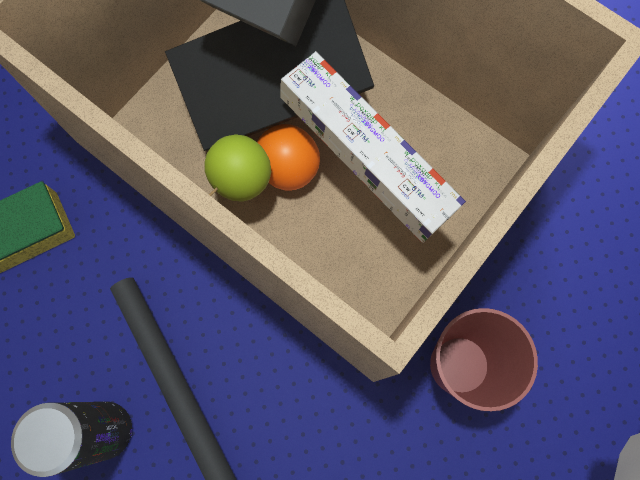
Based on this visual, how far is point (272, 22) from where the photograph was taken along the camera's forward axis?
0.478 m

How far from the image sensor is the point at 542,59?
519mm

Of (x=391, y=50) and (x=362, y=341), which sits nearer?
(x=362, y=341)

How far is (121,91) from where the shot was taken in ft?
2.133

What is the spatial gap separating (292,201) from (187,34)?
22.3 cm

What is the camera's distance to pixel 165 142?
66.1 centimetres

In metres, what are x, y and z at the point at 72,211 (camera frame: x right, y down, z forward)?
(-0.256, -0.030, 0.646)

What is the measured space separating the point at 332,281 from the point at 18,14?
35.5cm

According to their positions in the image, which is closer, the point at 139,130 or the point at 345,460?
the point at 345,460

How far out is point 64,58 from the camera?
21.57 inches

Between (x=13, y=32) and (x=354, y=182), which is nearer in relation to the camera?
(x=13, y=32)

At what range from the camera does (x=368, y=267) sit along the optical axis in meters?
0.626

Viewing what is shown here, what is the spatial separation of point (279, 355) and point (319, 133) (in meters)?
0.219

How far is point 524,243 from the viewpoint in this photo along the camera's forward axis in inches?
24.94

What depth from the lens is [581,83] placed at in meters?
0.511

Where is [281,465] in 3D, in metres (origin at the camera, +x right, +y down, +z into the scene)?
(-0.036, 0.211, 0.583)

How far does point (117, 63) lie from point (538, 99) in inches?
15.89
